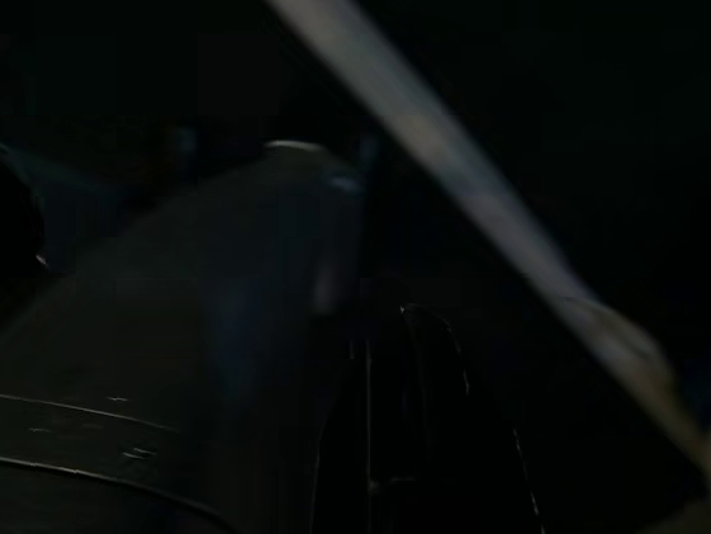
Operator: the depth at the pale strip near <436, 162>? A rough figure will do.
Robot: 60 cm
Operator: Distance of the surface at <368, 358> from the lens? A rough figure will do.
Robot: 9 cm
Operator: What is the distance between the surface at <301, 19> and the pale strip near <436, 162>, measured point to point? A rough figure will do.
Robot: 22 cm
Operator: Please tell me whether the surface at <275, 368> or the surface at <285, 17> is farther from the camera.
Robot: the surface at <285, 17>
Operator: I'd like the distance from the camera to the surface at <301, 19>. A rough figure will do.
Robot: 55 cm
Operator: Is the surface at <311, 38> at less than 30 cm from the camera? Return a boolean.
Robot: false
